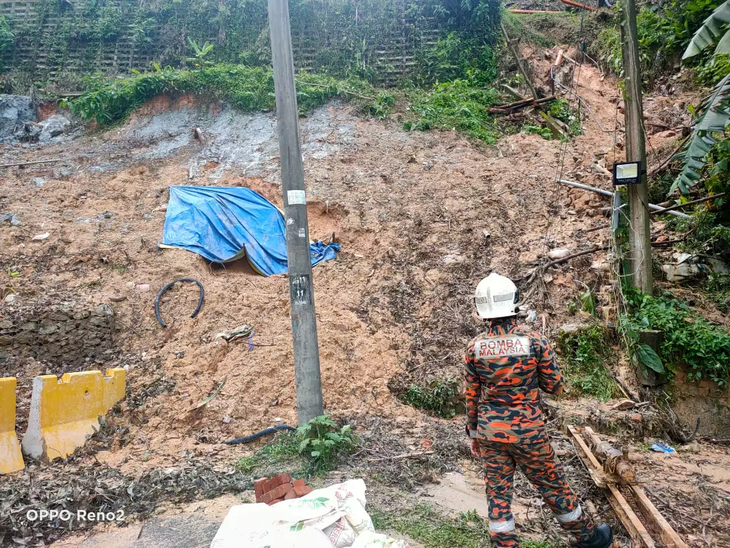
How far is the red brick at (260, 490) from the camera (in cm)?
373.4
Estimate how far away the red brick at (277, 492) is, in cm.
365.8
